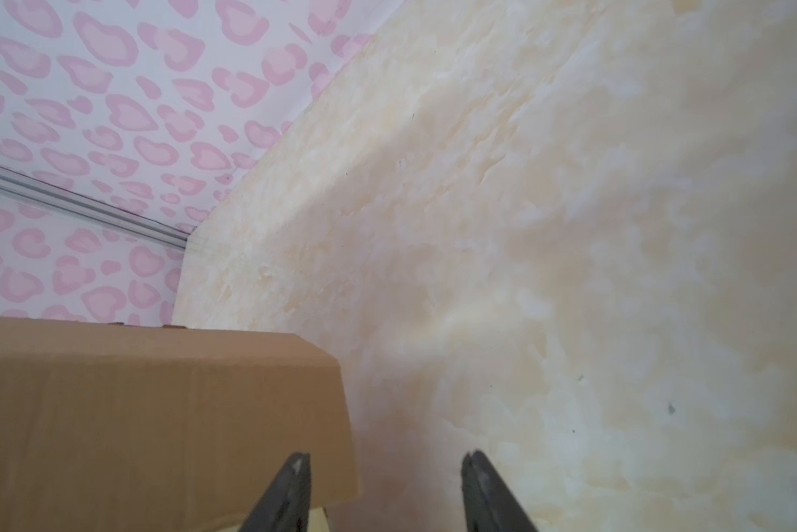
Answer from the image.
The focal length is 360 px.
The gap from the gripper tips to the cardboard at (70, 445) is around 11.7 cm.
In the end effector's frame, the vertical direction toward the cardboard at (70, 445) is down.
